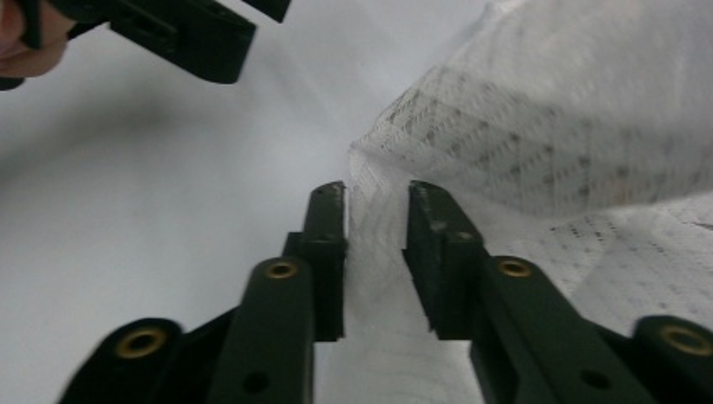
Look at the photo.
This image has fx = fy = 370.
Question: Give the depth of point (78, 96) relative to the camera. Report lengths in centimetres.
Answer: 25.7 centimetres.

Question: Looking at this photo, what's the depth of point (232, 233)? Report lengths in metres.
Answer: 0.174 metres.

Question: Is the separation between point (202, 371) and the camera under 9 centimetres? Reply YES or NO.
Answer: YES.

